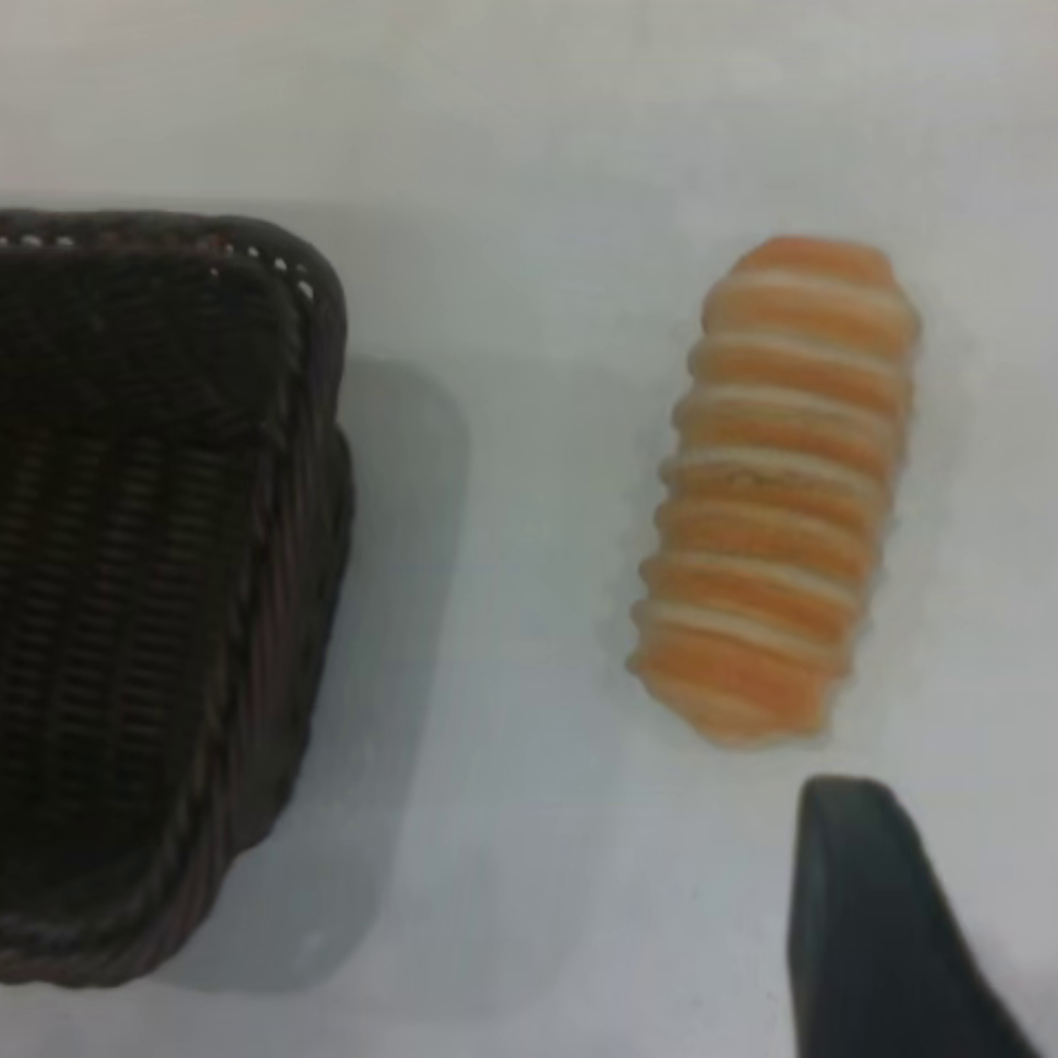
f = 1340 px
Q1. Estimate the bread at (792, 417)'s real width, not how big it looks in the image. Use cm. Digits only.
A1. 6.1

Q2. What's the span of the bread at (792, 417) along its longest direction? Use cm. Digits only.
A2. 14.7

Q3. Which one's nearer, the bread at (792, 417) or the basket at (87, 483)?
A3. bread

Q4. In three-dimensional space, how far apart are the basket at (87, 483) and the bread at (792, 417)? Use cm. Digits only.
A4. 23.2

